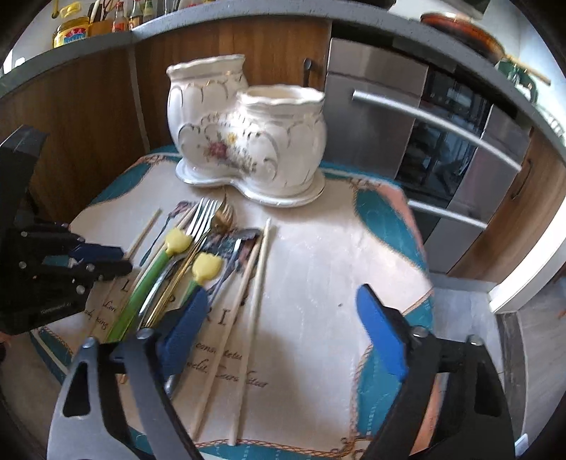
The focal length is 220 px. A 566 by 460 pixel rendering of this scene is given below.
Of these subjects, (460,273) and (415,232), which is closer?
(415,232)

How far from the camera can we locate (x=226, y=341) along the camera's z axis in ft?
0.449

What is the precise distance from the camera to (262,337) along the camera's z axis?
141 mm

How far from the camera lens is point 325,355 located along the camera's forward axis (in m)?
0.131

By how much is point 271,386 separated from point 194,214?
0.606ft

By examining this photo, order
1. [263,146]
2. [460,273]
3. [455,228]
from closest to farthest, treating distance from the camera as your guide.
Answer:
[263,146]
[455,228]
[460,273]

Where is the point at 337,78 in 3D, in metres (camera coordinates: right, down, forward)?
(0.111, -0.299, 0.336)

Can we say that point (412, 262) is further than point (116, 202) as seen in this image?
No

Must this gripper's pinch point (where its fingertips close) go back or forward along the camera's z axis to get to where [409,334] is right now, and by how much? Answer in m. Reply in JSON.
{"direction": "back", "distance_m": 0.061}

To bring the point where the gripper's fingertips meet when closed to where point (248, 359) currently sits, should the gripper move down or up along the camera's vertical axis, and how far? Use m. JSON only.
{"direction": "down", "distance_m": 0.050}

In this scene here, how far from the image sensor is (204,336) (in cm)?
13.8

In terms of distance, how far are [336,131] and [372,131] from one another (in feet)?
0.258

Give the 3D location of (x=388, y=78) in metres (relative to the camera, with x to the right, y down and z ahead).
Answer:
(0.211, -0.299, 0.307)

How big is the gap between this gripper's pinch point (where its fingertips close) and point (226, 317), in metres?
0.054

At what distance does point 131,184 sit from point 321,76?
387 mm

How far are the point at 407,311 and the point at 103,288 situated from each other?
275 mm

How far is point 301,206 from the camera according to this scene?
23.9 cm

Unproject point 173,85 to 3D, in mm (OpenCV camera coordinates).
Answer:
(-106, -145, 160)

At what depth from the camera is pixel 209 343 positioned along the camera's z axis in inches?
5.30

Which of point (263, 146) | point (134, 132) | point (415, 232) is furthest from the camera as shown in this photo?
point (134, 132)

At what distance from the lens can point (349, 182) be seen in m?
0.276

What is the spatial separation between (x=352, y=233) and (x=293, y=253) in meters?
0.068

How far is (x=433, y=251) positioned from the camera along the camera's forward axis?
588 millimetres

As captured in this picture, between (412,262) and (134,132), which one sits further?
(134,132)

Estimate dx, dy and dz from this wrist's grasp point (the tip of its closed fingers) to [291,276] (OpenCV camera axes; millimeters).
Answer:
(8, 0, 49)

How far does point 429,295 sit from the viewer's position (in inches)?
6.55

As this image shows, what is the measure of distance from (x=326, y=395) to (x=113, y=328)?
0.171 metres
